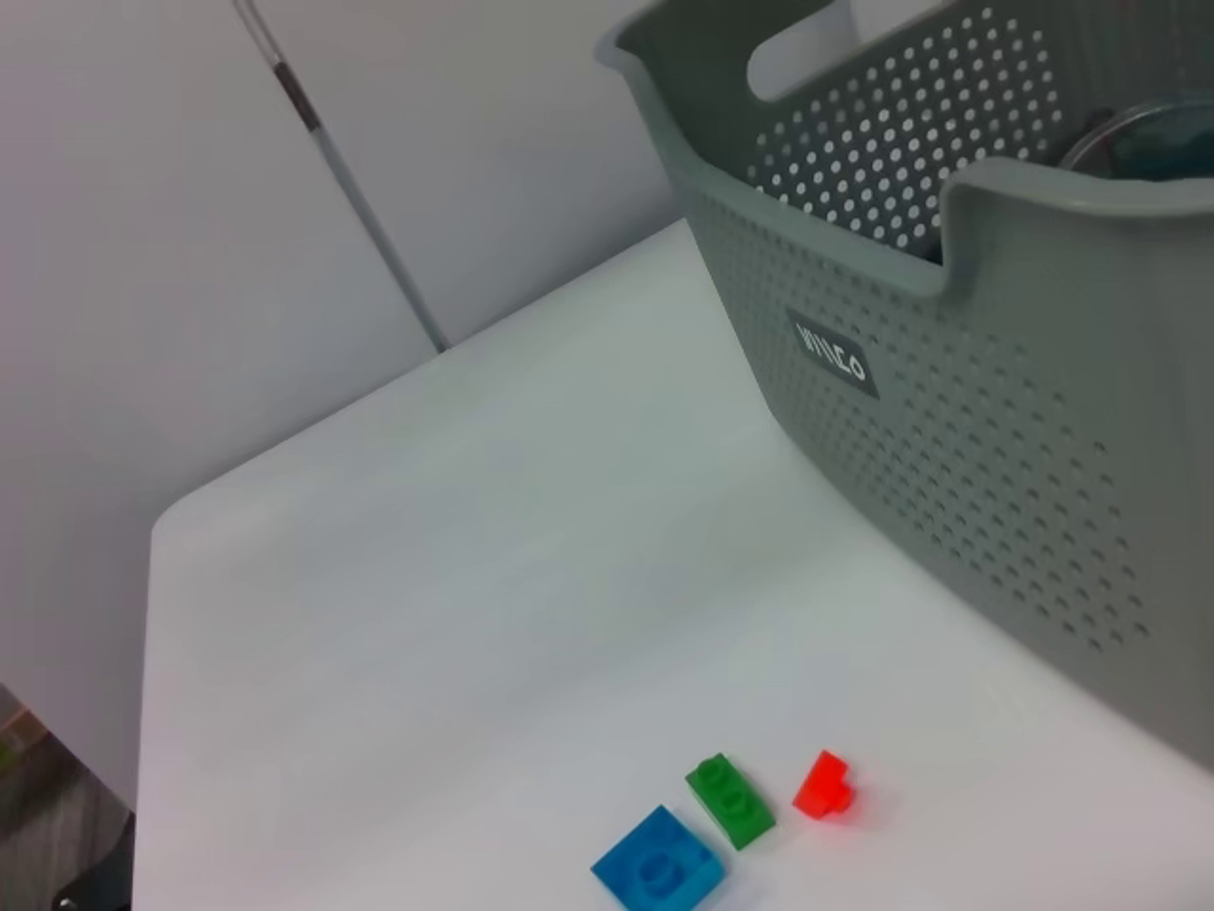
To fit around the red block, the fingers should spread 15 millimetres.
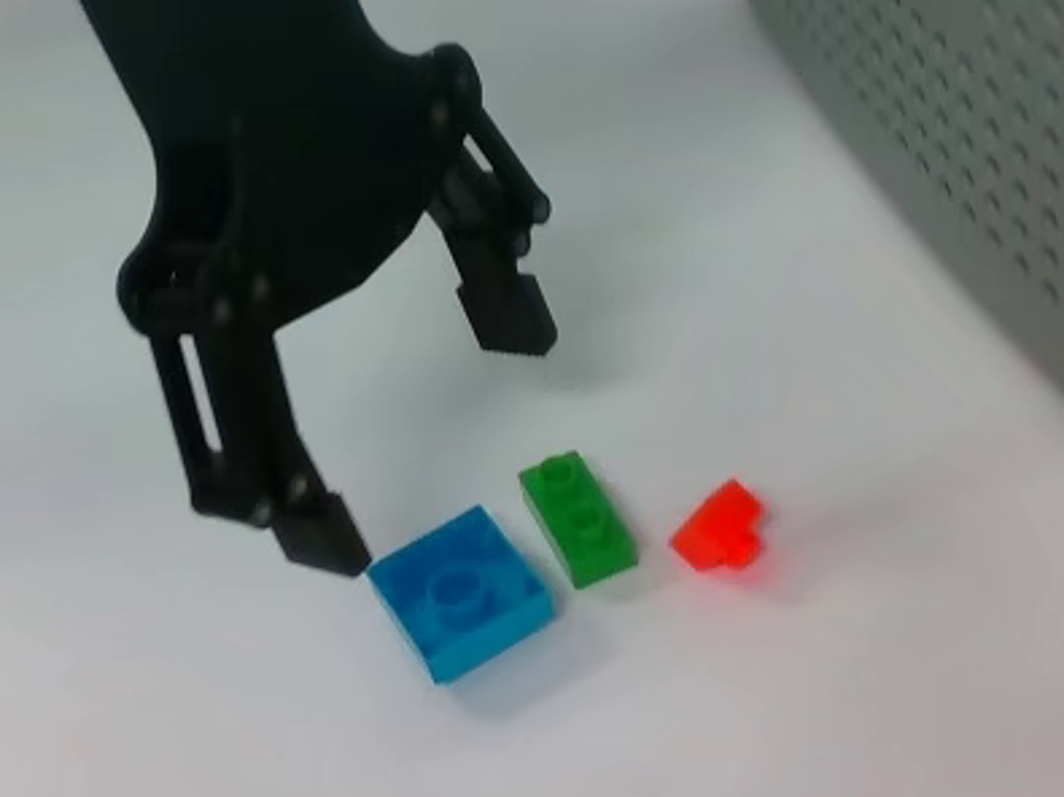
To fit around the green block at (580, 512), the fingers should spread 18 millimetres.
